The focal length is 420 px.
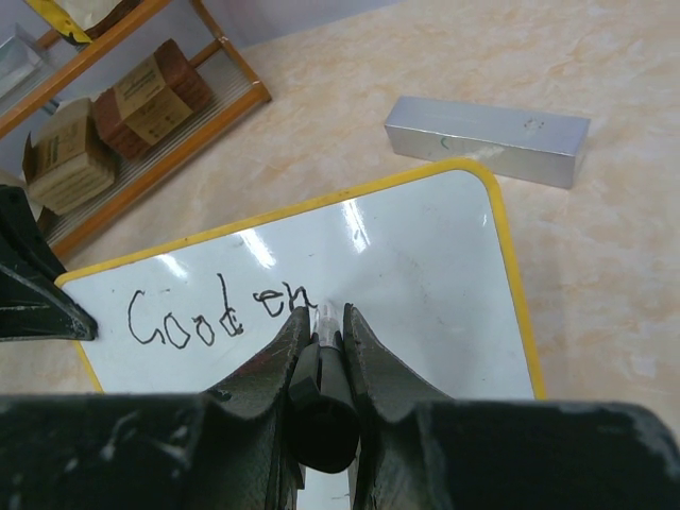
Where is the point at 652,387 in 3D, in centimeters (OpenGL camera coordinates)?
(20.1, -8.3, -26.5)

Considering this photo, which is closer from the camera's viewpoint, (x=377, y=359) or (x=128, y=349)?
(x=377, y=359)

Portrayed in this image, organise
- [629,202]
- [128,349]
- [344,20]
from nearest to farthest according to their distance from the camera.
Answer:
1. [128,349]
2. [629,202]
3. [344,20]

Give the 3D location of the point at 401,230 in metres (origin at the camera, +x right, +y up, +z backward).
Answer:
(0.032, 0.015, -0.217)

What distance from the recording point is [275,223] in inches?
8.99

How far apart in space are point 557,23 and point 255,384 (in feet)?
1.624

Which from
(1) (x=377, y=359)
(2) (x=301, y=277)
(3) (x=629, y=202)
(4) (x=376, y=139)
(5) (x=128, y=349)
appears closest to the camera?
(1) (x=377, y=359)

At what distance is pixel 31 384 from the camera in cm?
48.9

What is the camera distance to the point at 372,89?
486mm

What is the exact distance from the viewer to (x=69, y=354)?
48.7cm

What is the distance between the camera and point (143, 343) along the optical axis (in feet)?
0.927

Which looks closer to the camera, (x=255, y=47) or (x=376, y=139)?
(x=376, y=139)

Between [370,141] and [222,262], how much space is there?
26.5 centimetres

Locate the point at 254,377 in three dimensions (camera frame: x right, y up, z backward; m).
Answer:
(-0.018, -0.025, -0.087)

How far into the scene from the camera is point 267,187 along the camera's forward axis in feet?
1.581

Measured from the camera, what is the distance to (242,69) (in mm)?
549

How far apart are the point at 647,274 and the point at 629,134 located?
12.7 centimetres

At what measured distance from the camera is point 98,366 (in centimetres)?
29.8

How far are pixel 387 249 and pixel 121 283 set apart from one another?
7.03 inches

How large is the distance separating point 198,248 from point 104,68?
0.541m

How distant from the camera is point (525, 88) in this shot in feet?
1.324

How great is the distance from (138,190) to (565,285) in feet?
1.654

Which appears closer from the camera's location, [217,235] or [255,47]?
[217,235]
